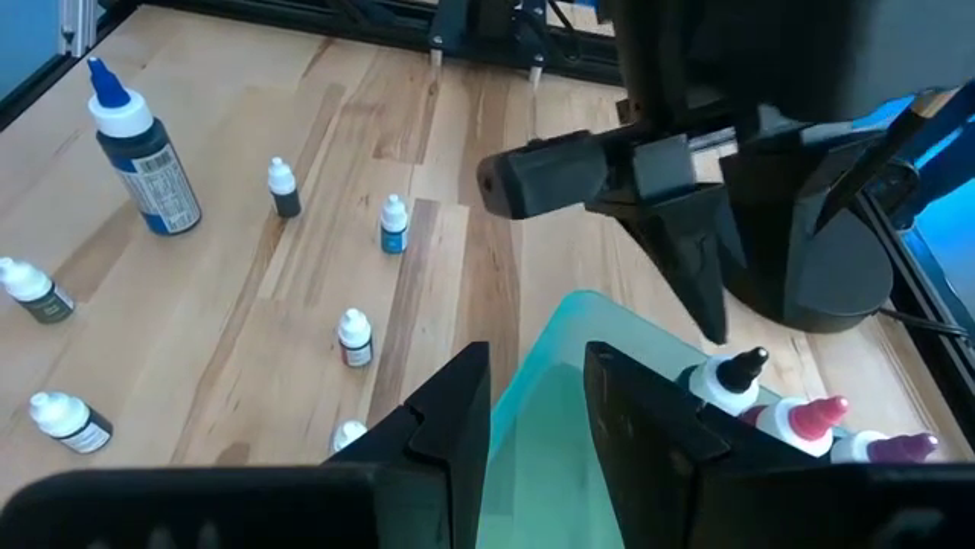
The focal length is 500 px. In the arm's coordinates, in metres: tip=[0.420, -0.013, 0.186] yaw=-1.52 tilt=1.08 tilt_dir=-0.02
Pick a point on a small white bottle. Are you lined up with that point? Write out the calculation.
Small white bottle: pixel (69, 421)
Spot straight below the gripper: below the picture
Error right in the picture ≈ -0.194 m
Error up in the picture ≈ 0.042 m
Picture right, in the arm's axes = (cos(yaw), sin(yaw)) = (cos(-1.52), sin(-1.52)) = (0.051, -0.999)
Picture up, in the arm's axes = (-sin(yaw), cos(yaw)) = (0.999, 0.051)
Move = error right × picture right + error up × picture up = -0.194 × (0.051, -0.999) + 0.042 × (0.999, 0.051) = (0.032, 0.196) m
New position = tip + move = (0.420, -0.013) + (0.032, 0.196) = (0.452, 0.183) m
Distance to move = √(0.032² + 0.196²) = 0.199 m
Lined up (within 0.02 m)? 0.199 ≥ 0.02, so no
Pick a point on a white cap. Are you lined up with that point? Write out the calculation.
White cap: pixel (282, 185)
Spot straight below the gripper: below the picture
Error right in the picture ≈ -0.143 m
Error up in the picture ≈ 0.218 m
Picture right, in the arm's axes = (cos(yaw), sin(yaw)) = (cos(-1.52), sin(-1.52)) = (0.051, -0.999)
Picture up, in the arm's axes = (-sin(yaw), cos(yaw)) = (0.999, 0.051)
Move = error right × picture right + error up × picture up = -0.143 × (0.051, -0.999) + 0.218 × (0.999, 0.051) = (0.210, 0.154) m
New position = tip + move = (0.420, -0.013) + (0.210, 0.154) = (0.630, 0.141) m
Distance to move = √(0.210² + 0.154²) = 0.260 m
Lined up (within 0.02 m)? 0.260 ≥ 0.02, so no
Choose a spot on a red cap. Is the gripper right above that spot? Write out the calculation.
Red cap: pixel (814, 418)
Spot straight below the gripper: below the picture
Error right in the picture ≈ 0.140 m
Error up in the picture ≈ 0.036 m
Picture right, in the arm's axes = (cos(yaw), sin(yaw)) = (cos(-1.52), sin(-1.52)) = (0.051, -0.999)
Picture up, in the arm's axes = (-sin(yaw), cos(yaw)) = (0.999, 0.051)
Move = error right × picture right + error up × picture up = 0.140 × (0.051, -0.999) + 0.036 × (0.999, 0.051) = (0.043, -0.138) m
New position = tip + move = (0.420, -0.013) + (0.043, -0.138) = (0.463, -0.151) m
Distance to move = √(0.043² + (-0.138)²) = 0.145 m
Lined up (within 0.02 m)? 0.145 ≥ 0.02, so no
